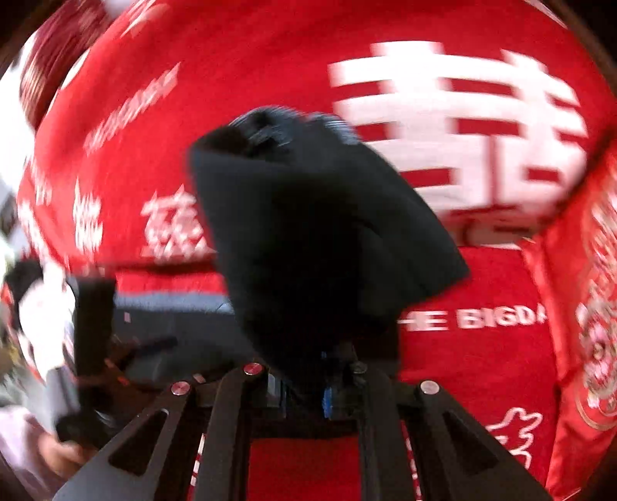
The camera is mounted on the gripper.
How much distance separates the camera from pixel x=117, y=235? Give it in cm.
45.3 centimetres
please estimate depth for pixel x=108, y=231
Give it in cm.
45.7 centimetres
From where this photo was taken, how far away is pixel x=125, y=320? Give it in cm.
39.7 centimetres
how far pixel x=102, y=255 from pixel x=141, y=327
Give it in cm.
30.6 centimetres
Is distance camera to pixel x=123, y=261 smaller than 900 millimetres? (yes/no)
yes
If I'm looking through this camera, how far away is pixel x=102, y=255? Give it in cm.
48.7 centimetres
